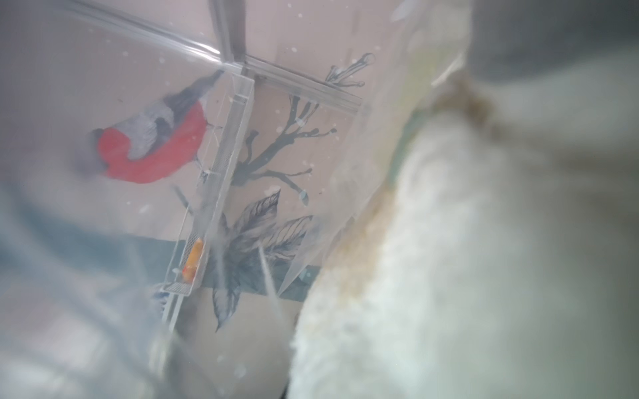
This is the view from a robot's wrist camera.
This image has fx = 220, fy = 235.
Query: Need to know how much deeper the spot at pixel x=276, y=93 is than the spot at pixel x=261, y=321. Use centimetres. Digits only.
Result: 12.3
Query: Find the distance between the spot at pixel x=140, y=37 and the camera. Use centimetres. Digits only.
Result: 57.1
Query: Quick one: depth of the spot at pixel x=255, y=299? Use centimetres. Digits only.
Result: 53.6
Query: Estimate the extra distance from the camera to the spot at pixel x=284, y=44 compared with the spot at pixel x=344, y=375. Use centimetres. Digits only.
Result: 51.1
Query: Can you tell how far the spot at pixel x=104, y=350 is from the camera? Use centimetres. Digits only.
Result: 45.0
